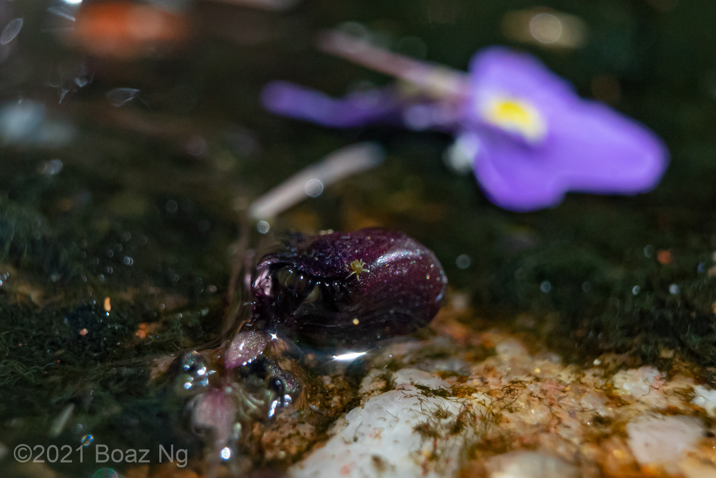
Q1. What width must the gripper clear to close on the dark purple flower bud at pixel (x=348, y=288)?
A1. Approximately 0.8 cm.

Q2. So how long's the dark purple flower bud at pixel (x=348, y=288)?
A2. 1.3 cm end to end.

